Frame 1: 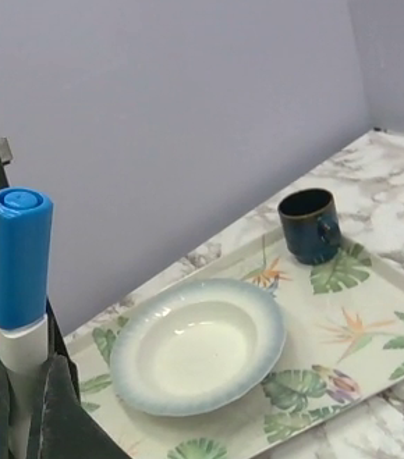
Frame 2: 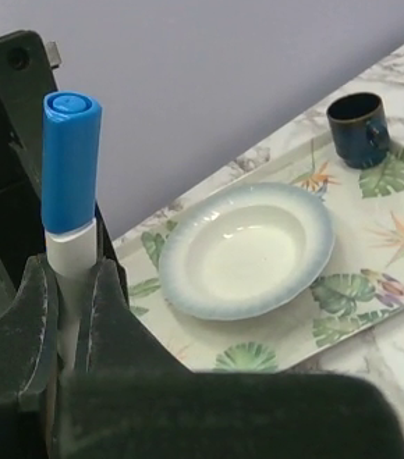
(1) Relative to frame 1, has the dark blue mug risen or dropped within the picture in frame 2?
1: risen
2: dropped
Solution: 1
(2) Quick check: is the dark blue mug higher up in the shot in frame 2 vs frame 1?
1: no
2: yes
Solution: 2
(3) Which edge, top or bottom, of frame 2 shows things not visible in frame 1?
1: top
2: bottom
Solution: 2
